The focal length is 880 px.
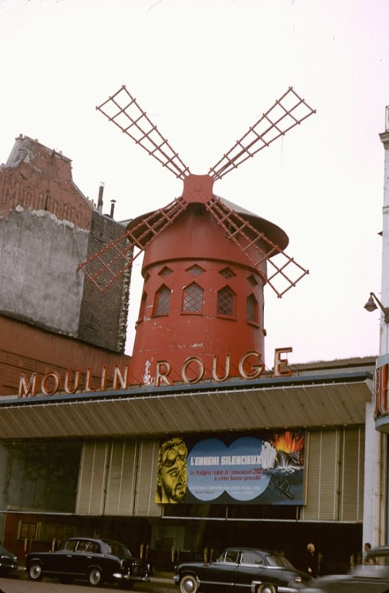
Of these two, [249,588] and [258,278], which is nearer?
[249,588]

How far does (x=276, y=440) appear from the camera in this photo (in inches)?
824

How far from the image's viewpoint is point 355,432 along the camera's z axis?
19844 millimetres

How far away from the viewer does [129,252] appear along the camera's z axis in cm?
3572

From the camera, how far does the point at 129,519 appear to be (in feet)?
76.6

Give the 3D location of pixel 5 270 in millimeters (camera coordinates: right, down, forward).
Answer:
(-6559, -896, 30578)

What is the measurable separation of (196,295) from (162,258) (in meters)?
1.70

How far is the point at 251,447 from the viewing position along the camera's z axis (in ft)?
69.9

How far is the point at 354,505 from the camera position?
63.3ft

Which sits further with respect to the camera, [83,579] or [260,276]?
[260,276]

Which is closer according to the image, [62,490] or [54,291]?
[62,490]

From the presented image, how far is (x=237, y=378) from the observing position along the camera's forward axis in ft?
73.4

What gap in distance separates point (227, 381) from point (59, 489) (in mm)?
8148

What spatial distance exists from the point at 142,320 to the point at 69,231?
745cm

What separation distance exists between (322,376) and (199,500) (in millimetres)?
4839

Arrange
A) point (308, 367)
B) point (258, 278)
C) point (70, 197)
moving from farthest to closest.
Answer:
point (70, 197), point (258, 278), point (308, 367)

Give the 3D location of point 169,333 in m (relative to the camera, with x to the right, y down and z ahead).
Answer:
(-0.75, 1.09, 26.00)

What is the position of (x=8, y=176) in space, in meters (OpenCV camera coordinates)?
(-6.54, -4.22, 31.02)

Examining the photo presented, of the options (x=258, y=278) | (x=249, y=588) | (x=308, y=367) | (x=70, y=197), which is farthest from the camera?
(x=70, y=197)

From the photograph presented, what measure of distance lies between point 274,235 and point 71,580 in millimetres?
12658

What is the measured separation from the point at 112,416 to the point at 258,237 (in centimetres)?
729

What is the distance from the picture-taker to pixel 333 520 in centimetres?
1950

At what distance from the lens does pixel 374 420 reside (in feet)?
60.0
